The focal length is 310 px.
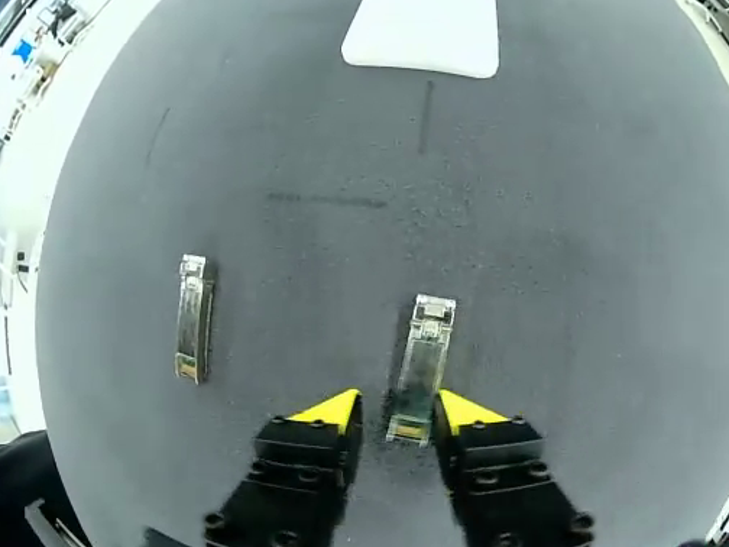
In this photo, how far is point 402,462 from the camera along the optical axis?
0.10 m

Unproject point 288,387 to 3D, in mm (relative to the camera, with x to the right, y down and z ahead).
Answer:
(-32, 46, 116)

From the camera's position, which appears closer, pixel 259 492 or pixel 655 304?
pixel 259 492

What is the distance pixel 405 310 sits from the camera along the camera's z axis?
11.3 cm

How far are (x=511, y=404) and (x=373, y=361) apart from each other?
5.7 cm

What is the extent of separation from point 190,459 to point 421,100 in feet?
0.70

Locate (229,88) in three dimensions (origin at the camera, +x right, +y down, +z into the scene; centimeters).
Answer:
(-8.3, -10.6, 14.2)

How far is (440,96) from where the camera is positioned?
12.2 cm

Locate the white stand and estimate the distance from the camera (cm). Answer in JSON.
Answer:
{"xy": [421, 36], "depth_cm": 12.2}

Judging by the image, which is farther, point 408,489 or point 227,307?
point 227,307

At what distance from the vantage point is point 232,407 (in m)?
0.12

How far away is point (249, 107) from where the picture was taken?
13.7 cm

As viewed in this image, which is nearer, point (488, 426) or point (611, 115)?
point (488, 426)

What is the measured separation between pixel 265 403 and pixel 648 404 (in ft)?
0.59

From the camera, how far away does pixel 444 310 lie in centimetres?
10.5

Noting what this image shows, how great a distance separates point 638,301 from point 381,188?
0.419ft

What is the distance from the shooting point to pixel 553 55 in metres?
0.12

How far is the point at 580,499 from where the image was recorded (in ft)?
0.29
